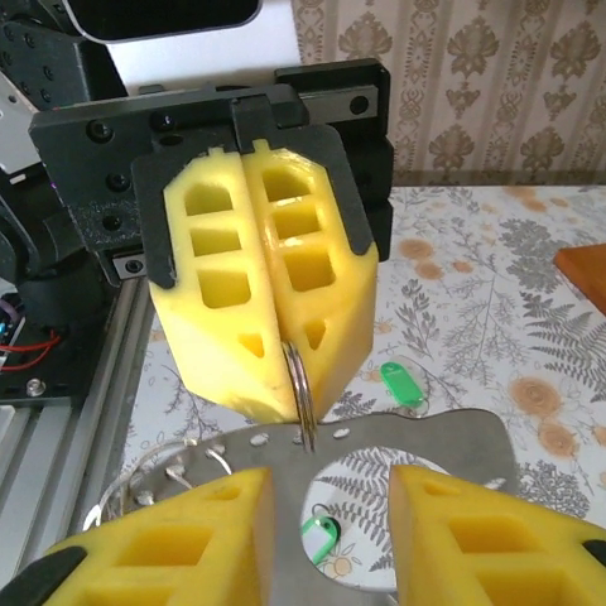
Q: Find the distance between the green key at column 394, row 373 and the camera.
A: 413 mm.
Q: Measured only along the gripper's pointing direction, how far away from the fingertips is the metal plate at column 467, row 441?
A: 219 mm.
Q: Please report the left/right offset of the green key at column 394, row 373 from the gripper.
A: 58 mm right.
Q: Compared with the jaws, is the metal plate at column 467, row 441 on the left or the right?
A: Right.
